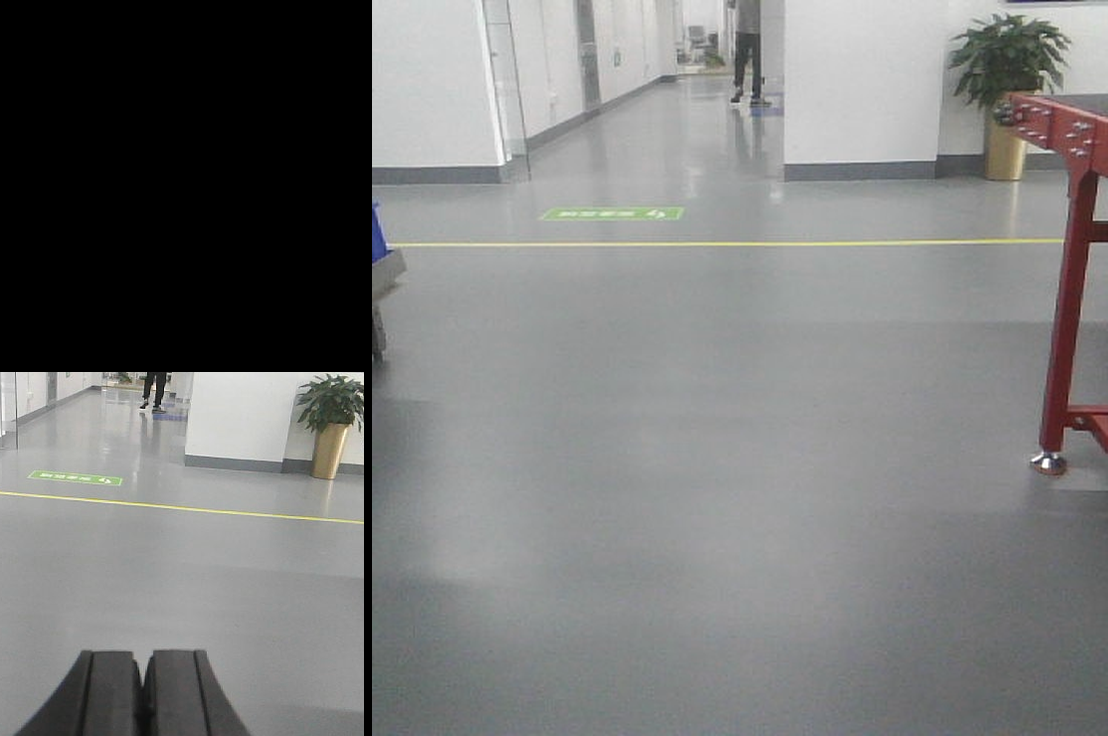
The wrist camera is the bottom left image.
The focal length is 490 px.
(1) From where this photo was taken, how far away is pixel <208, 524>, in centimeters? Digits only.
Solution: 306.8
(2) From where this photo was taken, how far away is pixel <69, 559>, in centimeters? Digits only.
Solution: 235.5
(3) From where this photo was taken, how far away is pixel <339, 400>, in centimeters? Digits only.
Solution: 433.6
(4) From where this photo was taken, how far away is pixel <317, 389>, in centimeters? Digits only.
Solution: 442.9
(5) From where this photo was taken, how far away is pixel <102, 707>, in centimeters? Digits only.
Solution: 9.7
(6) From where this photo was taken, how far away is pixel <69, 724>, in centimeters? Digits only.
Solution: 9.2
